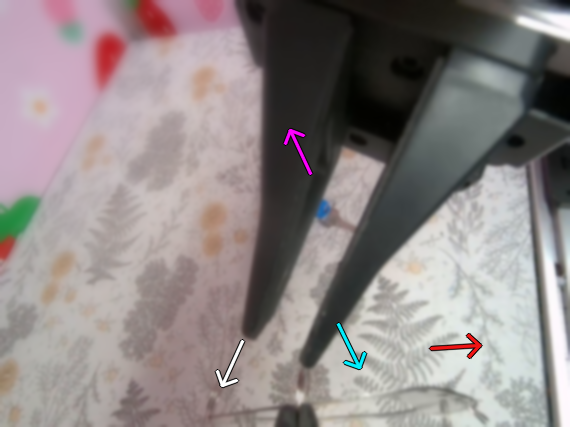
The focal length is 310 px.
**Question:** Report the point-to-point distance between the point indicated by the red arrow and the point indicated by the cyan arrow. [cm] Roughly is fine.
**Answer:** 11

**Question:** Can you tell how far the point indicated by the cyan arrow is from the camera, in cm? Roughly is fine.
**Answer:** 29

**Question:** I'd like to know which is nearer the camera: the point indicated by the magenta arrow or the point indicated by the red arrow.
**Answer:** point indicated by the magenta arrow

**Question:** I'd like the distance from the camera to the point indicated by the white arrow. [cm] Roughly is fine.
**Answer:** 32

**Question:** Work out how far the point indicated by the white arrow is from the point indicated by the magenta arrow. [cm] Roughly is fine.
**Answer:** 31

